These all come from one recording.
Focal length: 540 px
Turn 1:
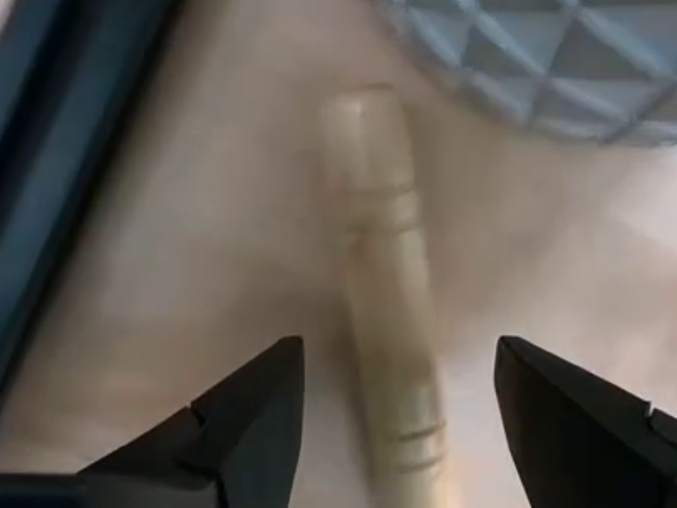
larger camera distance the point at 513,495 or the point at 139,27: the point at 513,495
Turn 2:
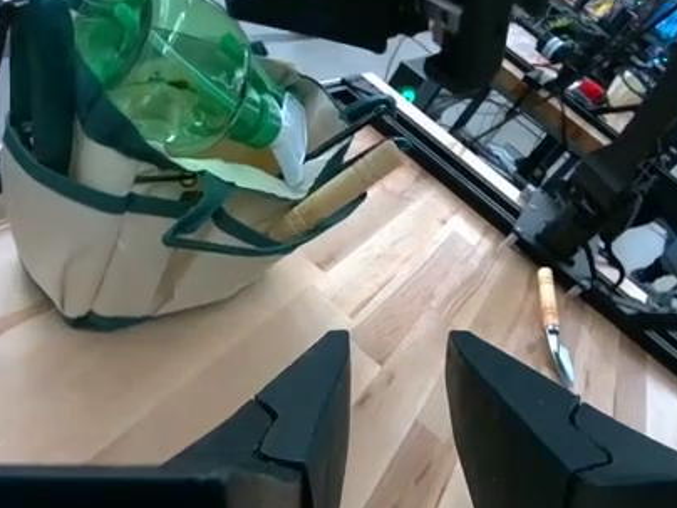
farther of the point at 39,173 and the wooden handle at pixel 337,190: the wooden handle at pixel 337,190
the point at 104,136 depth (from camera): 24.1 cm
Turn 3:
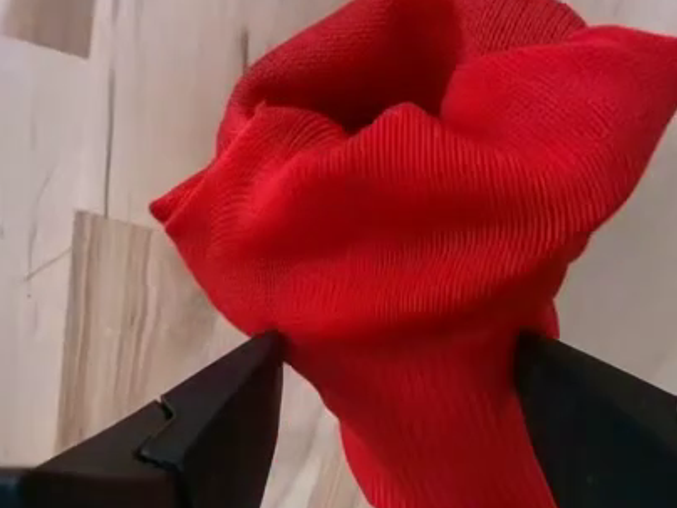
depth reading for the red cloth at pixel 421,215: 9.0 cm
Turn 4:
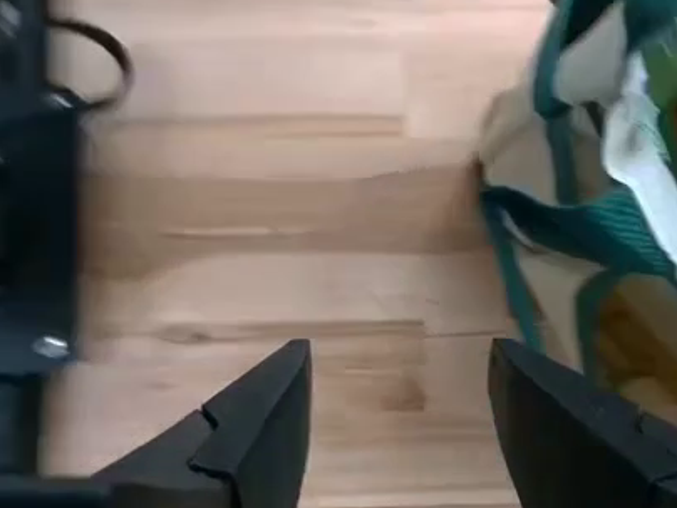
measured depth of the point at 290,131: 27.2 cm
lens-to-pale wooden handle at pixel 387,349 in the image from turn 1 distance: 12.7 cm
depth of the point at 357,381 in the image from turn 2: 41.6 cm
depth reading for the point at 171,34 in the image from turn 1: 11.6 cm
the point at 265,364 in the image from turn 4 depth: 8.6 cm
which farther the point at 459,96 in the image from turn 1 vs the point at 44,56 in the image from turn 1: the point at 459,96 in the image from turn 1
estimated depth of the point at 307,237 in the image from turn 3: 9.7 cm
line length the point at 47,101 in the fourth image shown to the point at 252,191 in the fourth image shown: 9.6 cm
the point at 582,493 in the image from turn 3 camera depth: 7.8 cm
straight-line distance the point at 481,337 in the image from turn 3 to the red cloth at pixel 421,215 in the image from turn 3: 2.5 cm
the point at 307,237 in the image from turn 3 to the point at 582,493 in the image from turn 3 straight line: 6.0 cm
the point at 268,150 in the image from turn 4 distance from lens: 27.1 cm
